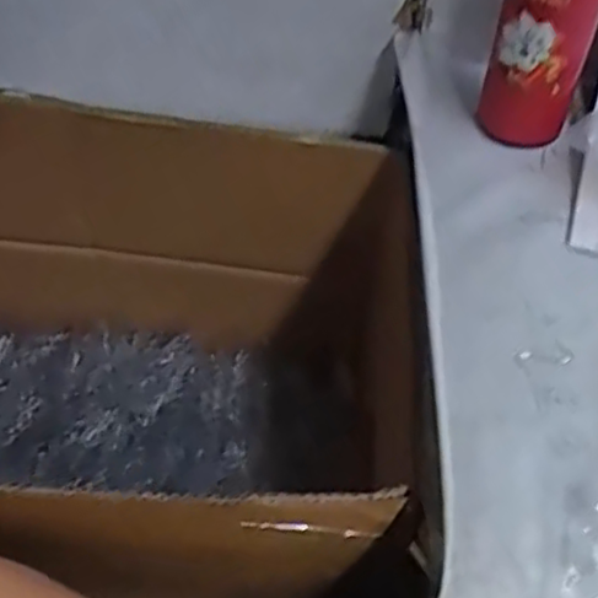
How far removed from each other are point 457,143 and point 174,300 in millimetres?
316

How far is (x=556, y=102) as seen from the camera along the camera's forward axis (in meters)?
0.62

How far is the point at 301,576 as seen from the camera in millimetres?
511

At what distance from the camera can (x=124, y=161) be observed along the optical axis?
2.250 feet

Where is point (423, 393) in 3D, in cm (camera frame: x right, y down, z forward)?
(7.3, 5.6, 48.4)

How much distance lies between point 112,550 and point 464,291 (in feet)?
0.86

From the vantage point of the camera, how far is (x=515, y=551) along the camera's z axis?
0.41 meters

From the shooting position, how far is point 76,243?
762 mm

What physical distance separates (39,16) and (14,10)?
2.4 centimetres

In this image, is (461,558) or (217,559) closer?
(461,558)

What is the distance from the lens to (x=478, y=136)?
2.119 feet

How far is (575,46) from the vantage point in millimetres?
594

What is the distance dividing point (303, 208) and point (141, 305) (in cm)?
19.9

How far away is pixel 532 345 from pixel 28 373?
0.50m

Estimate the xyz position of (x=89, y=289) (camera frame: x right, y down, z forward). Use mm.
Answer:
(-200, -7, 801)

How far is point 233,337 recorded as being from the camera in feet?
2.73

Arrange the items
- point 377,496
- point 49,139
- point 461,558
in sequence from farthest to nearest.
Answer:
point 49,139 → point 377,496 → point 461,558

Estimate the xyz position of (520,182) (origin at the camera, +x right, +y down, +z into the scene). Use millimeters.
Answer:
(158, -81, 608)

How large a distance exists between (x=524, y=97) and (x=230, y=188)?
0.806ft

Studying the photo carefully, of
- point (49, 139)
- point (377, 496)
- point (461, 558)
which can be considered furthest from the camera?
point (49, 139)

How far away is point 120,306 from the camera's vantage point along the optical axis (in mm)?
819

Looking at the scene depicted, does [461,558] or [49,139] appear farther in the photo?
[49,139]
